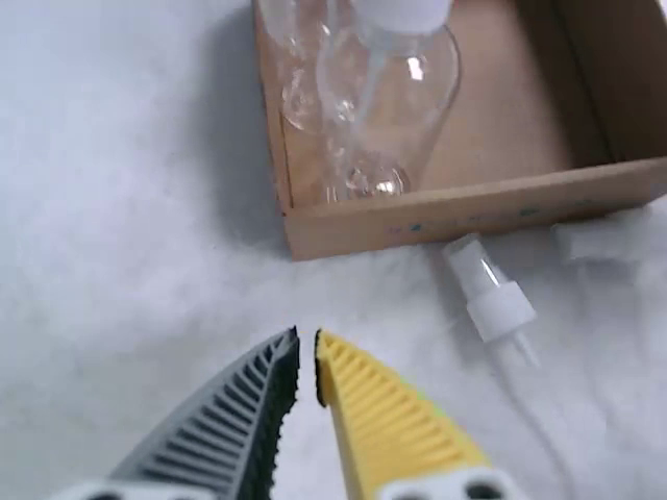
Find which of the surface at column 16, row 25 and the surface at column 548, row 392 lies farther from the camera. Between the surface at column 16, row 25 and the surface at column 548, row 392, the one lying at greater depth is the surface at column 16, row 25.
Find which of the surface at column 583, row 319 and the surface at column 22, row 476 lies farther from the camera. Between the surface at column 583, row 319 and the surface at column 22, row 476, the one lying at greater depth is the surface at column 583, row 319.
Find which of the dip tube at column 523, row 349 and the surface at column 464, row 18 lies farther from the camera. Between the dip tube at column 523, row 349 and the surface at column 464, row 18, the one lying at greater depth is the surface at column 464, row 18.
